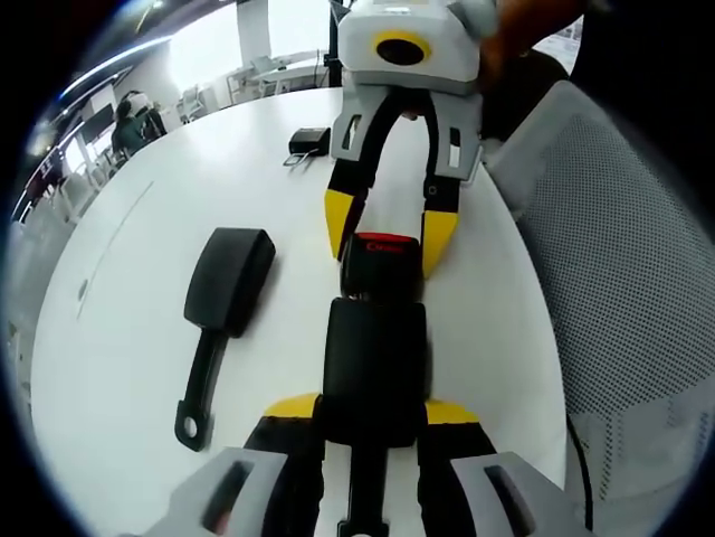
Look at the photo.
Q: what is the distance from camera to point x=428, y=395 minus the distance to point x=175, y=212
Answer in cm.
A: Roughly -8.6 cm.
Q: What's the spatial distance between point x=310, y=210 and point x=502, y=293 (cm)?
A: ~17.2 cm
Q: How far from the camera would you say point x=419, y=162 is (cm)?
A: It's 24.3 cm away.
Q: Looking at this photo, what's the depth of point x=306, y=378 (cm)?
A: That's 12.6 cm.
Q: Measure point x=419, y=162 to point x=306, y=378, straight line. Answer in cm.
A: About 24.7 cm.
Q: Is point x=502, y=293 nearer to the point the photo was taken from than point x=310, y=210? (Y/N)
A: Y
